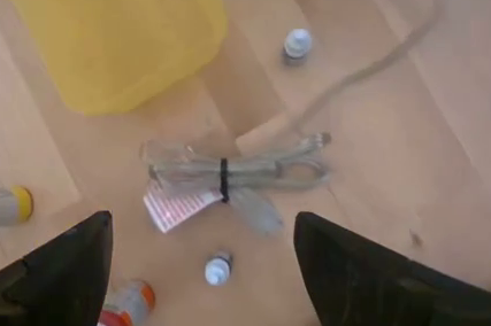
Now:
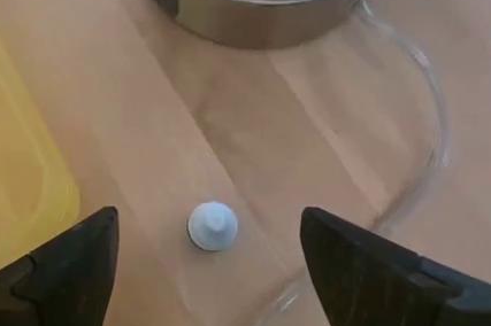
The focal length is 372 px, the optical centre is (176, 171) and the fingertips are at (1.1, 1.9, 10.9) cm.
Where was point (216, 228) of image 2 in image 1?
[300, 42]
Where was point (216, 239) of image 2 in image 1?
[300, 50]
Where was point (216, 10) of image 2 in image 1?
out of view
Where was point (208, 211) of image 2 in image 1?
[297, 34]
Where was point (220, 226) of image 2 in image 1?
[302, 42]
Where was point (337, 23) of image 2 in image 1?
out of view
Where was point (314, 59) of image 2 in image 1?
out of view
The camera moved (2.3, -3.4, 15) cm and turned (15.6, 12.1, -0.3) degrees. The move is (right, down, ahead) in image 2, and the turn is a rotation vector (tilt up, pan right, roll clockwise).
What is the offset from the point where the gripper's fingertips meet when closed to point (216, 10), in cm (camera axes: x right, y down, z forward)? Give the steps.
Same point in image 1: out of view, so can't triangulate
Depth by eye ≈ 16.3 cm
Right of the camera = (x - centre x) × depth / focal length = (216 - 176) × 16.3 / 372 = 1.8 cm
Down from the camera = (y - centre y) × depth / focal length = (10 - 171) × 16.3 / 372 = -7.1 cm
Offset = (right, down, depth) - fingertips = (1.8, -7.1, 16.3) - (1.1, 1.9, 10.9) = (0.7, -9.0, 5.4) cm
Is that point where the fingertips would close? no
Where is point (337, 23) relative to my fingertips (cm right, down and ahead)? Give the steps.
Same point in image 1: out of view, so can't triangulate
Depth by eye ≈ 17.9 cm
Right of the camera = (x - centre x) × depth / focal length = (337 - 176) × 17.9 / 372 = 7.7 cm
Down from the camera = (y - centre y) × depth / focal length = (23 - 171) × 17.9 / 372 = -7.1 cm
Offset = (right, down, depth) - fingertips = (7.7, -7.1, 17.9) - (1.1, 1.9, 10.9) = (6.6, -9.0, 7.0) cm
Is that point where the fingertips would close? no
